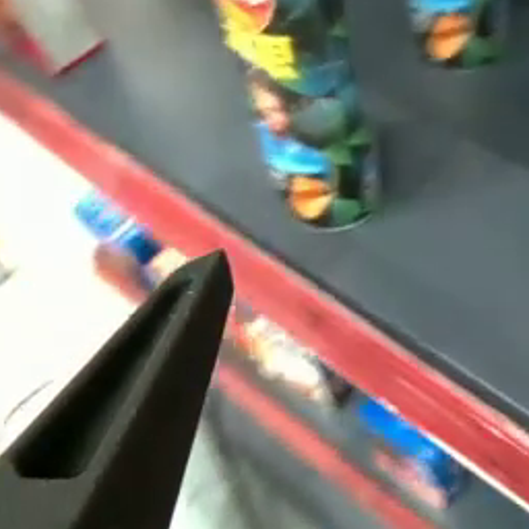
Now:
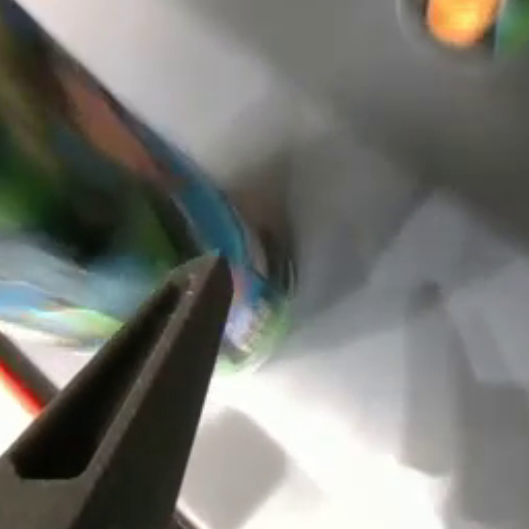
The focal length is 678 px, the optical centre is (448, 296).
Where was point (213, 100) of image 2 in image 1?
hidden
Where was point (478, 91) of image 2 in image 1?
[464, 82]
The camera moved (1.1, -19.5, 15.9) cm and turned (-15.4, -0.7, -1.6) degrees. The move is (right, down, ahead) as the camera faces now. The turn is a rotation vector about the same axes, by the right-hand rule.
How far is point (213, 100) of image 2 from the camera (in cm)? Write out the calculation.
Same point in image 1: hidden, so can't triangulate
Depth by eye ≈ 27.3 cm
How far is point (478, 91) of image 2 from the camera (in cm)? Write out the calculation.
Same point in image 1: (464, 82)
Lens distortion: small
Corrected for the turn = (464, 82) rotated by (15.4, 0.7, 1.6) degrees = (485, -142)
Parallax in y = -142 - 91 = -233 px
Pixels from centre = -142 - 296 = -438 px
Depth = (focal length · move down - pixels from centre · move ahead) / parallax = (678 · (-19.5) - (-438) · 15.9) / (-233) = (-13221 - (-6964.2)) / (-233) = -6256.8 / (-233) = 26.9 cm
